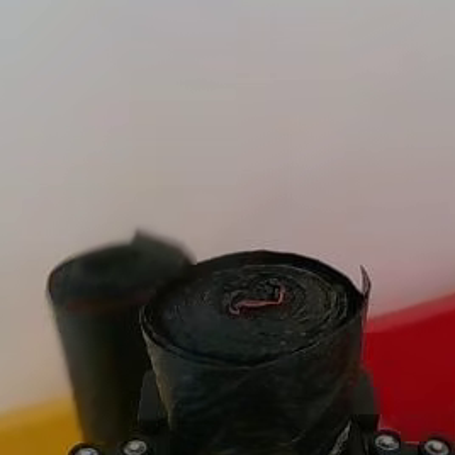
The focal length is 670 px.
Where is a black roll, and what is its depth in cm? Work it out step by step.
Position in the image: (255, 335)
Endpoints: (162, 397), (351, 391)
Size in pixels = √((351 − 162)² + (397 − 391)²) = 189 px
Actual size ≈ 4.2 cm
Depth = focal length × actual size / size in pixels = 670 × 4.2 / 189 = 14.9 cm
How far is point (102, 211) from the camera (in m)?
0.314
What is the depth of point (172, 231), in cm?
33.3
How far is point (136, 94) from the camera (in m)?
0.297
